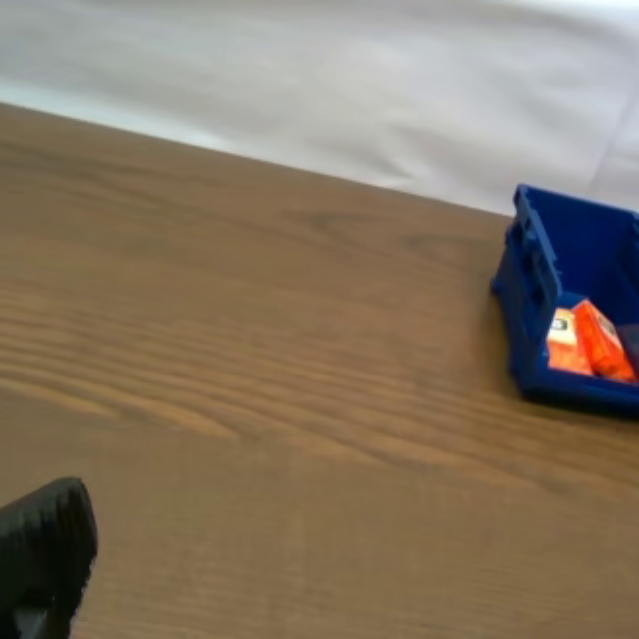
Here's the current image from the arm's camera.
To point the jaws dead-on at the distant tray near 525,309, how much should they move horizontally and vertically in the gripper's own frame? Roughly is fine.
Right by 7 centimeters; down by 12 centimeters
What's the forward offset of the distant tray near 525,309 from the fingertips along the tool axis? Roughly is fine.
29 centimeters
